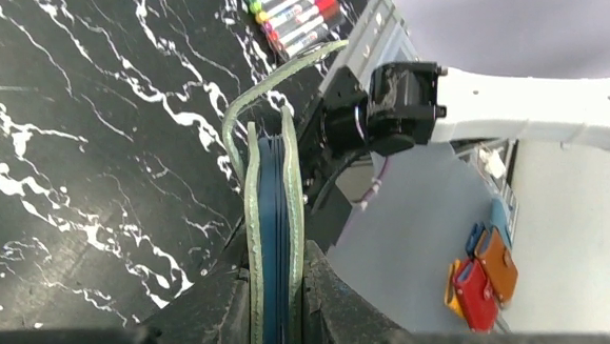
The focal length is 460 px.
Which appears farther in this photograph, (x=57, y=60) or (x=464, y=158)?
(x=464, y=158)

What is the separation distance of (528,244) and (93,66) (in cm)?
264.6

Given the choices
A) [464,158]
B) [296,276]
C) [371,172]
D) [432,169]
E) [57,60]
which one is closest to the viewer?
[296,276]

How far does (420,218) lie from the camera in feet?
2.318

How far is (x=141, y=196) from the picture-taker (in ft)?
1.246

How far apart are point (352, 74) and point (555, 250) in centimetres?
228.0

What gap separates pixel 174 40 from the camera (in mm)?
430

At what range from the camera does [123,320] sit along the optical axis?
1.152 ft

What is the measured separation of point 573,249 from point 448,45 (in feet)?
6.885

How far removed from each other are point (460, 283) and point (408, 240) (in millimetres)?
127

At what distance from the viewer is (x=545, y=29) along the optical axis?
679mm

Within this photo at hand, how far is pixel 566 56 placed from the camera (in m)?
0.699

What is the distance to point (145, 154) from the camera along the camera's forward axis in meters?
0.389

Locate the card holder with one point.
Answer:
(294,168)

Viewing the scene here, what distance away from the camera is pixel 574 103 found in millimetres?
437

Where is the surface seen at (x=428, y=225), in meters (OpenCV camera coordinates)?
(0.191, 0.084, 0.718)

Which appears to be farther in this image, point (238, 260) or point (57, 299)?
point (57, 299)

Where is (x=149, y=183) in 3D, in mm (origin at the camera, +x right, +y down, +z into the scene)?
(-135, 10, 387)
